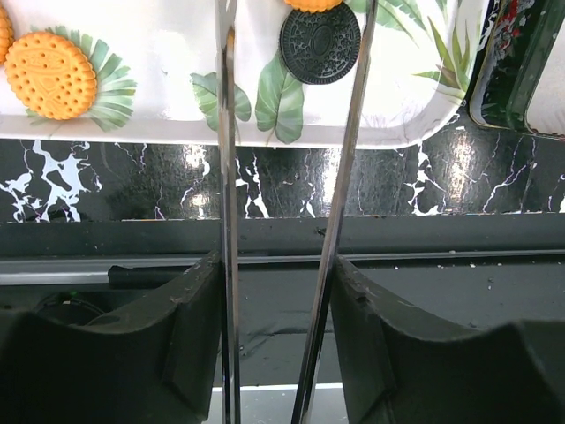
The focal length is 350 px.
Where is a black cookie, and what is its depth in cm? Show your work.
Location: (319, 43)
Edge pixels: (281, 51), (359, 39)
Apparent size = √((359 - 281)² + (51 - 39)²) = 79 px
True size ≈ 4.5 cm
Distance = focal length · true size / apparent size = 350 · 4.5 / 79 = 19.9 cm
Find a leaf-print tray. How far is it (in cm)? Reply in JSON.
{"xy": [150, 49], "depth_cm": 20.2}
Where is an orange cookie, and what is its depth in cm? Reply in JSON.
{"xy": [51, 77], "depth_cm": 19.5}
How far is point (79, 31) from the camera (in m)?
0.196
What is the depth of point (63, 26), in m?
0.195
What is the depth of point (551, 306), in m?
0.288
